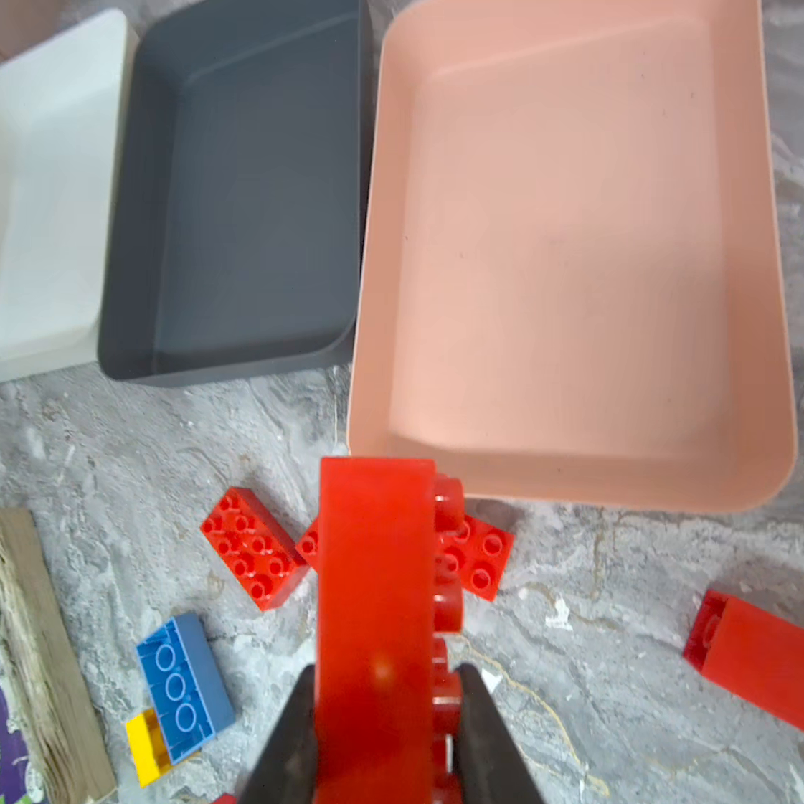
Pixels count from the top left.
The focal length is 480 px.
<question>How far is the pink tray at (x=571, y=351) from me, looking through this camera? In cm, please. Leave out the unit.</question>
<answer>25</answer>
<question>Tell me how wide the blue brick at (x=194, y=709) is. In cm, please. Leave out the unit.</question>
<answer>4</answer>
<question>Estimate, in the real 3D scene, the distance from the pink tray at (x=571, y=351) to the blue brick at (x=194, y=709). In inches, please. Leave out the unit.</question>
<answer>11</answer>
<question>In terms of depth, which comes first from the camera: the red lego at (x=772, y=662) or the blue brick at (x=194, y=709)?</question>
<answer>red lego</answer>
